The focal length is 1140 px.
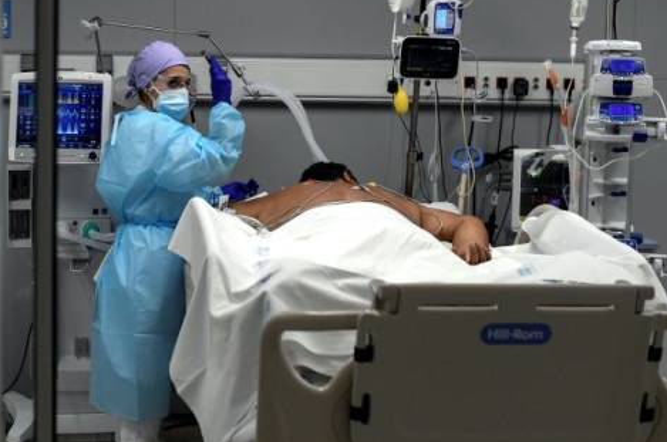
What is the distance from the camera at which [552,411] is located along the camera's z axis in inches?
80.0

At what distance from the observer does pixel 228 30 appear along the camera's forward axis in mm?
4331

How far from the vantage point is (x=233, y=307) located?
95.2 inches

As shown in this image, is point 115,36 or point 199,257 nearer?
point 199,257

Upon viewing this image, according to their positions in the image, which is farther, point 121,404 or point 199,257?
point 121,404

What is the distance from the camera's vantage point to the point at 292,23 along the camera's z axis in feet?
14.3

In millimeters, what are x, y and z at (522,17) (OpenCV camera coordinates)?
(727, -784, 4453)

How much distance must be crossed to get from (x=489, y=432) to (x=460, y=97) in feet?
8.38

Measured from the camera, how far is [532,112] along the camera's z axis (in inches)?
177

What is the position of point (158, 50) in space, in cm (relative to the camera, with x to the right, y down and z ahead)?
(-55, -53, 356)

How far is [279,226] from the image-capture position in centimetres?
333

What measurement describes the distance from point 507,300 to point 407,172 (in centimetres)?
210

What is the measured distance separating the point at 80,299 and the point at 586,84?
73.0 inches

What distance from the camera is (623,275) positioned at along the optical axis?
2.59 metres

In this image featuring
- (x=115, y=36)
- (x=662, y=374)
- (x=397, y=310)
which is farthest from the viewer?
(x=115, y=36)

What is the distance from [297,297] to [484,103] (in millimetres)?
2230

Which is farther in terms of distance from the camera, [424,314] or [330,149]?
[330,149]

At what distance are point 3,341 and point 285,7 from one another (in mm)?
3318

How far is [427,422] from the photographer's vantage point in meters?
2.00

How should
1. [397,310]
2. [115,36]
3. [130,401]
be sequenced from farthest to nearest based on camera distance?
[115,36]
[130,401]
[397,310]

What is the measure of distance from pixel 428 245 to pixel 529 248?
41 cm

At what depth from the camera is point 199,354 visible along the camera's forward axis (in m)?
2.68

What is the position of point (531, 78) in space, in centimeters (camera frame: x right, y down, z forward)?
(76, -54, 442)
